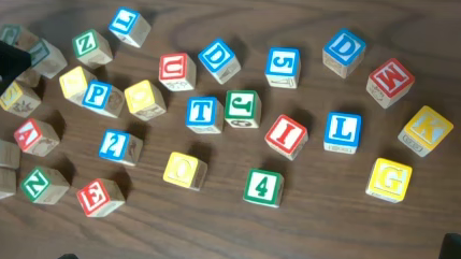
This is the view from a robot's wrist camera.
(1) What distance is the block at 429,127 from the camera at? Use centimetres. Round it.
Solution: It's roughly 30 cm from the lens.
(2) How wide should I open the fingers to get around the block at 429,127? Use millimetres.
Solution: It measures about 37 mm.
